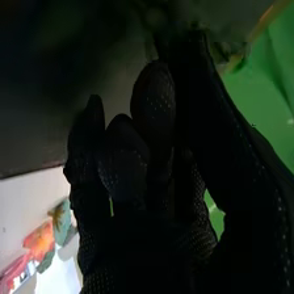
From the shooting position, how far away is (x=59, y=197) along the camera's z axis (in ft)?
0.66

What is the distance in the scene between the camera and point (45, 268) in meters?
0.33

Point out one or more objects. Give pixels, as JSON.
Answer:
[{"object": "blurred green sprig", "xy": [233, 49]}]
